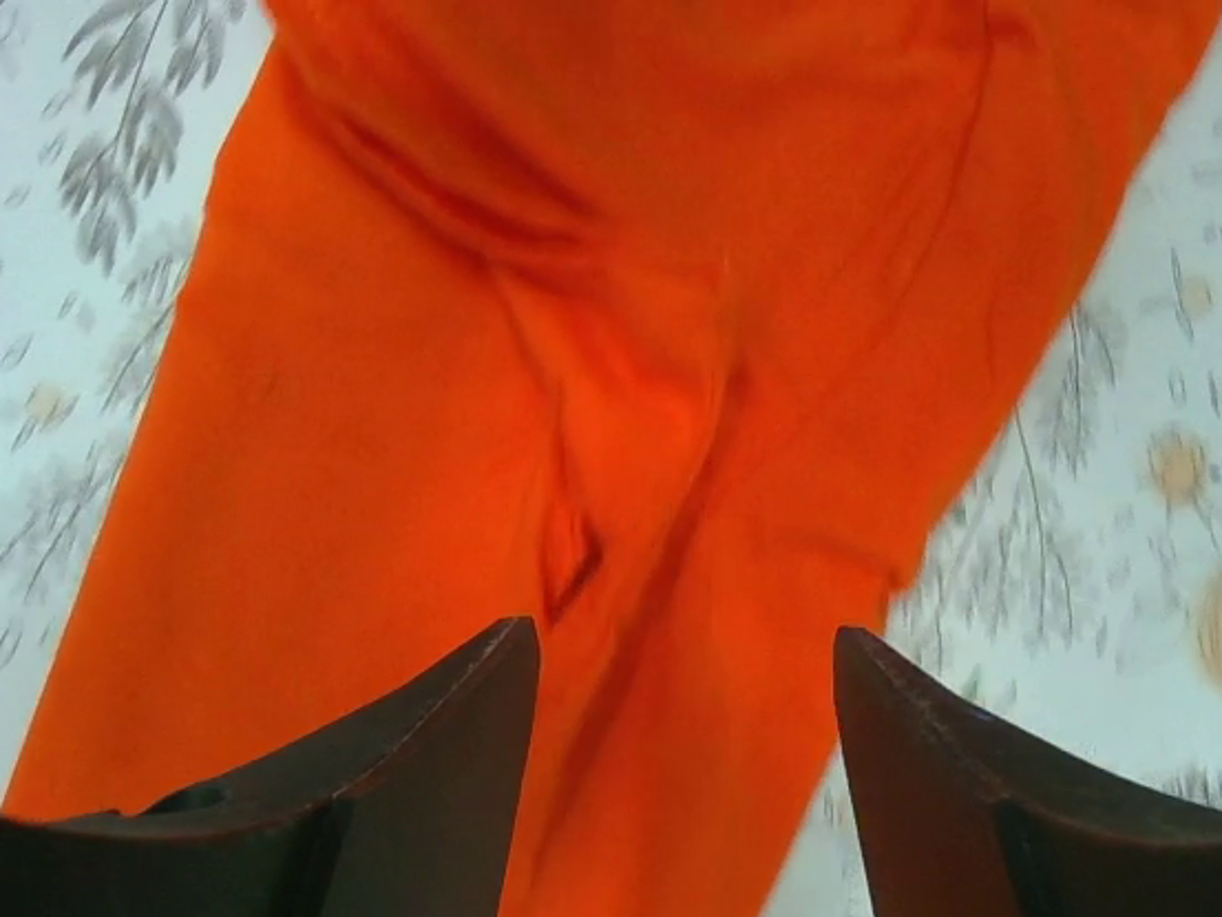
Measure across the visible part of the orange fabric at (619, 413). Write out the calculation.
Actual size ≈ 20.1 cm
Opposite edges: (208, 204), (915, 564)
Size in pixels = sqrt((915 - 208)^2 + (564 - 204)^2) = 793 px
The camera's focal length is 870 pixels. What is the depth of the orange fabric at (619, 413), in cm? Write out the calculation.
Distance = focal length * actual size / size in pixels = 870 * 20.1 / 793 = 22.1 cm
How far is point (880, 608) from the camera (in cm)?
22.6
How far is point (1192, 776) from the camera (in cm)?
24.9
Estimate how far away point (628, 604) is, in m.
0.213
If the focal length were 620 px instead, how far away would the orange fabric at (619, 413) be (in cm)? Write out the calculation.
Distance = focal length * actual size / size in pixels = 620 * 20.1 / 793 = 15.7 cm
